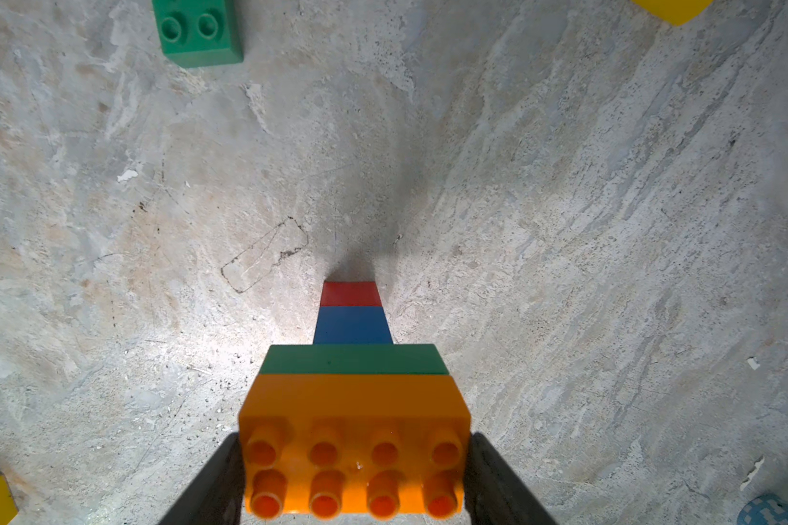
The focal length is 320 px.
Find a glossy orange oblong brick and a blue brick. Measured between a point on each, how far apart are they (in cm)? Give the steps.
Glossy orange oblong brick: pixel (358, 443), depth ≈ 8.8 cm
Blue brick: pixel (348, 325), depth ≈ 14.5 cm
Gap across the image ≈ 2.1 cm
Depth gap = 14.5 − 8.8 = 5.7 cm
Total distance = √(gap across the image² + depth gap²) = √(2.1² + 5.7²) = 6.1 cm
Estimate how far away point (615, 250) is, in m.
0.202
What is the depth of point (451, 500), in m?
0.089
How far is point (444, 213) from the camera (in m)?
0.191
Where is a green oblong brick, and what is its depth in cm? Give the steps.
Position in the image: (290, 359)
Edges: (264, 359), (441, 359)
Apparent span = 441 − 264 = 177 px
True span ≈ 5.9 cm
Depth = focal length × true span / apparent span = 320 × 5.9 / 177 = 10.7 cm
